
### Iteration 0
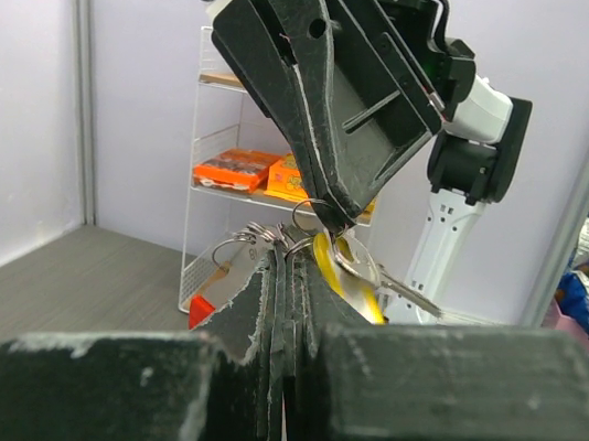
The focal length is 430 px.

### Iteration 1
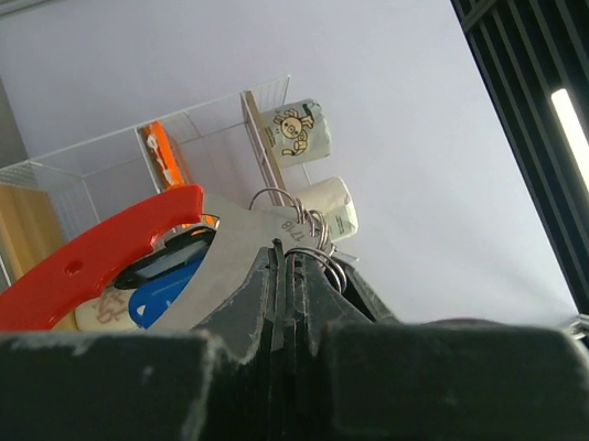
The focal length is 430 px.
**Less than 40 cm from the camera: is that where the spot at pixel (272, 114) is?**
No.

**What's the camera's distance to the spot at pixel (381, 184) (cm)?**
88.8 cm.

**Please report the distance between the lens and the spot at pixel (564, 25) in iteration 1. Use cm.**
268.6 cm.

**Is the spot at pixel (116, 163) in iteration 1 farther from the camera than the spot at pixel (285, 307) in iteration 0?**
Yes.

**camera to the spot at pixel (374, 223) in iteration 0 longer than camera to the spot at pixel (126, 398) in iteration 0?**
Yes.

